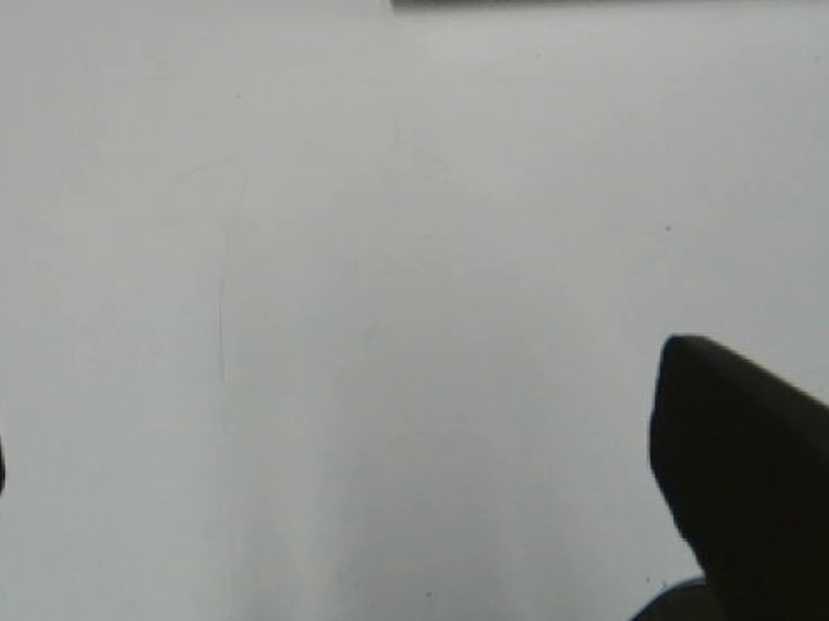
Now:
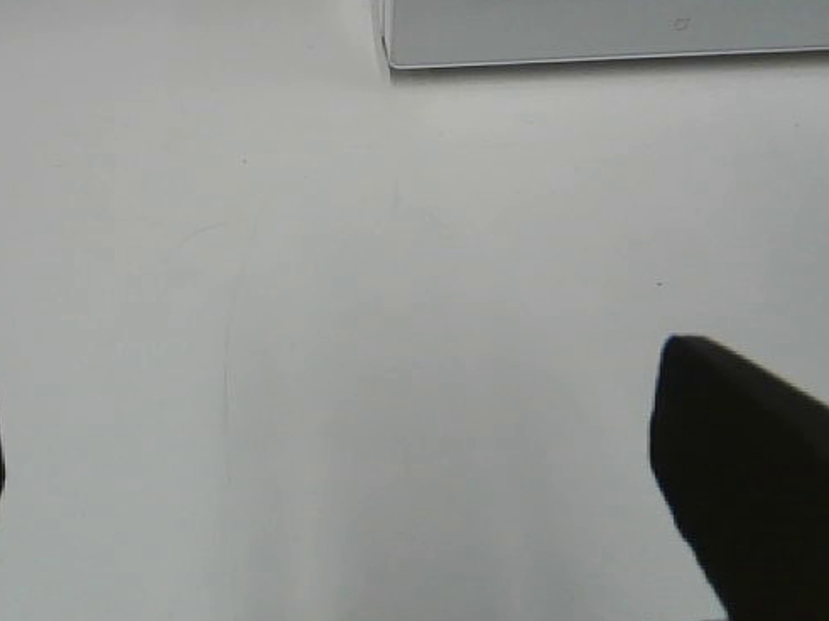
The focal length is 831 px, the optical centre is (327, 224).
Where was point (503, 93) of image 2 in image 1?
[511, 22]
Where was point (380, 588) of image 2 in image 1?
[376, 541]
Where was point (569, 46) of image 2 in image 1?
out of view
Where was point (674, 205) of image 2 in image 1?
[688, 143]
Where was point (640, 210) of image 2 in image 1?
[652, 149]
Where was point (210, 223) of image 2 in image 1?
[201, 163]
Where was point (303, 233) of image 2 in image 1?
[298, 174]
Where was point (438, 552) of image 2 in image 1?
[435, 506]
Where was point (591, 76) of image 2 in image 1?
[605, 3]
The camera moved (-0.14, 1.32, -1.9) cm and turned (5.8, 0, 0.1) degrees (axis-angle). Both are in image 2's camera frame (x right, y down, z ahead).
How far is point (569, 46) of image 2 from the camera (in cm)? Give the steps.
Same point in image 1: out of view, so can't triangulate
Estimated depth ≈ 52.2 cm
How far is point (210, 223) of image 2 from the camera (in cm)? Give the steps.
Same point in image 1: (201, 163)
Lens distortion: small
Corrected for the turn = (201, 163) rotated by (-5.8, 0, -0.1) degrees = (201, 247)
Disparity in y = 247 − 223 = 24 px
Pixels from centre = 247 − 224 = 23 px
Depth = (focal length × move down − pixels from centre × move ahead) / disparity = (831 × 1.32 − 23 × (-1.9)) / 24 = (1096.92 − (-43.7)) / 24 = 1140.62 / 24 = 47.5 cm
